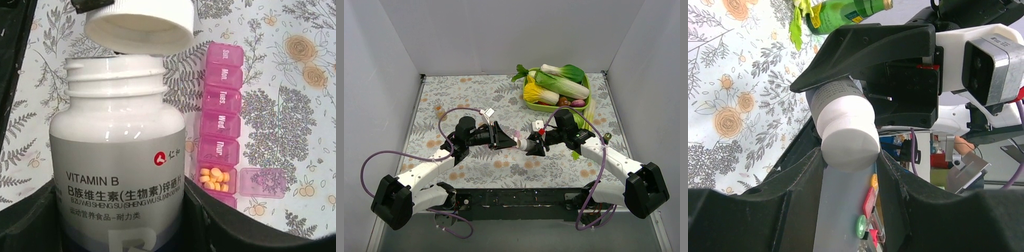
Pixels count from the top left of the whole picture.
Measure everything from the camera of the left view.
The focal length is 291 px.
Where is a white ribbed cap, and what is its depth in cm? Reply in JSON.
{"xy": [140, 23], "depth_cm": 9.5}
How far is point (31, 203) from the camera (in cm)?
10.0
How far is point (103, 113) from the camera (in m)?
0.089
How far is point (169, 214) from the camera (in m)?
0.099
